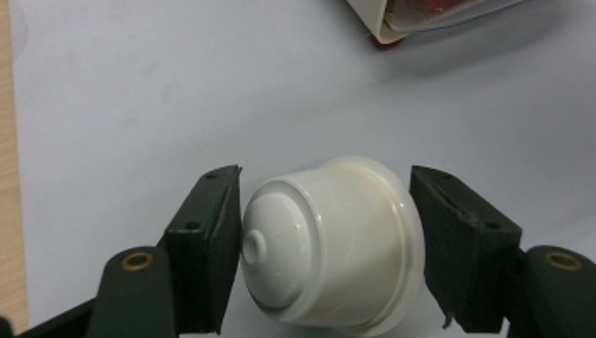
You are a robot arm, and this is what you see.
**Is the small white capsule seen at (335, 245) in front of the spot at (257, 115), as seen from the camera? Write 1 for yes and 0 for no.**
1

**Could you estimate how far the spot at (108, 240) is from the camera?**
137 mm

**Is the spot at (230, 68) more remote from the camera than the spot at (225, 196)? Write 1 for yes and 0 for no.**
1

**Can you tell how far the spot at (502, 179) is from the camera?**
144 mm

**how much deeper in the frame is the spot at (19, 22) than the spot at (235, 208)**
103 mm

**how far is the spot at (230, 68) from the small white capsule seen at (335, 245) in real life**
122 mm

